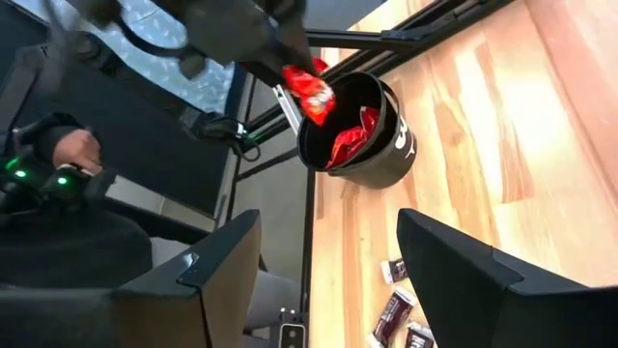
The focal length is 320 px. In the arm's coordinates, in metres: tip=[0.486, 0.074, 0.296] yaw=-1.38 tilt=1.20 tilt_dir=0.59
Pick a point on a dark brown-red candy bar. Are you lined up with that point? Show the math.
Dark brown-red candy bar: pixel (402, 301)
Spot straight below the gripper: (556, 341)
Offset right in the image ≈ -0.132 m
Offset up in the image ≈ 0.059 m
Image right, in the arm's axes = (cos(yaw), sin(yaw)) = (cos(-1.38), sin(-1.38)) = (0.190, -0.982)
Image up, in the arm's axes = (-sin(yaw), cos(yaw)) = (0.982, 0.190)
Move = offset right × image right + offset up × image up = -0.132 × (0.190, -0.982) + 0.059 × (0.982, 0.190) = (0.033, 0.141) m
New position = tip + move = (0.486, 0.074) + (0.033, 0.141) = (0.519, 0.215) m
Length of the move = √(0.033² + 0.141²) = 0.145 m
Lined up (within 0.02 m)? 0.145 ≥ 0.02, so no
